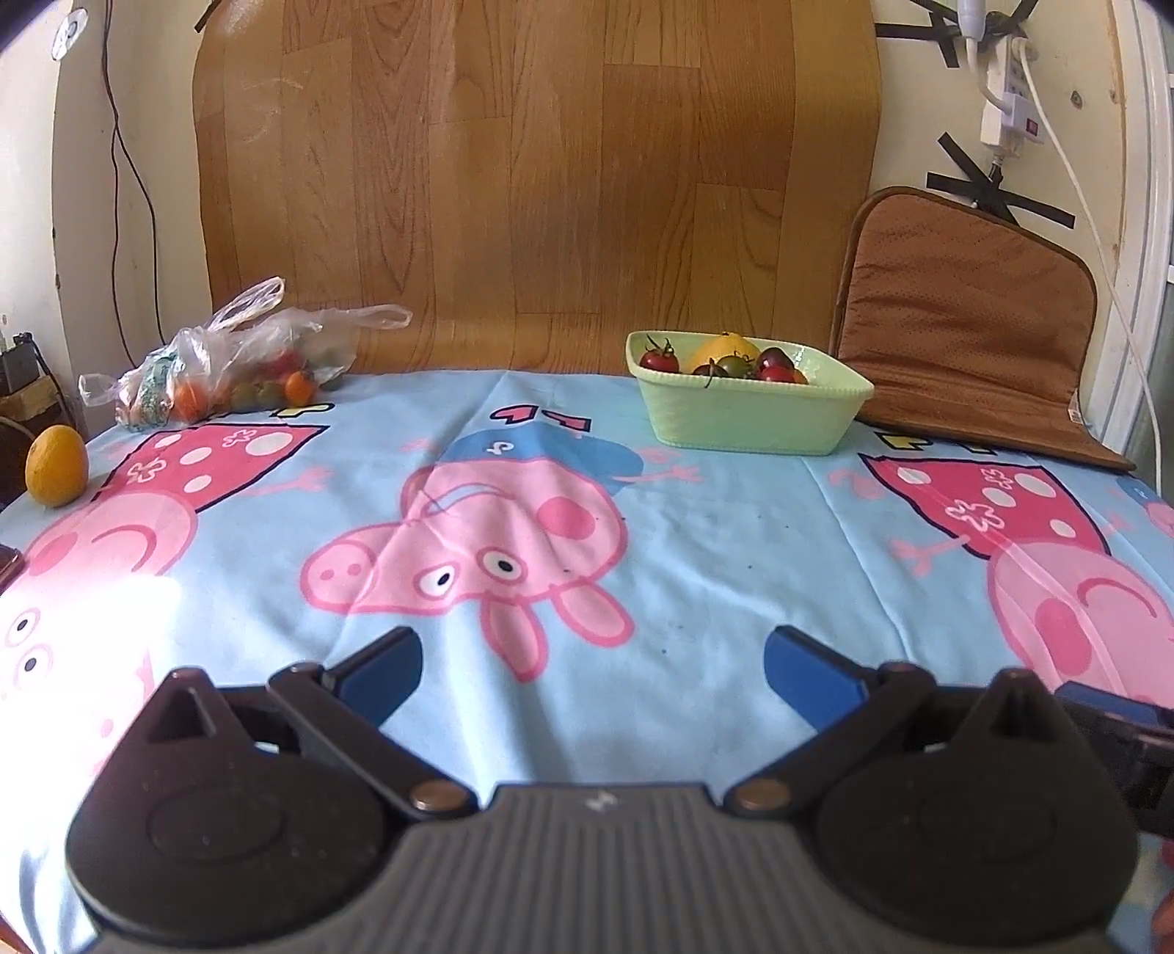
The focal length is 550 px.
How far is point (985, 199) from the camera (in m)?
0.415
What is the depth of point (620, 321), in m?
0.539
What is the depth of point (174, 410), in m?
0.383
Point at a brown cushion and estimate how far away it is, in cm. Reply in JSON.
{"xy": [968, 319], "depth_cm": 47.5}
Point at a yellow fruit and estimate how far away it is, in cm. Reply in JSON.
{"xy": [719, 346], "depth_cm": 40.4}
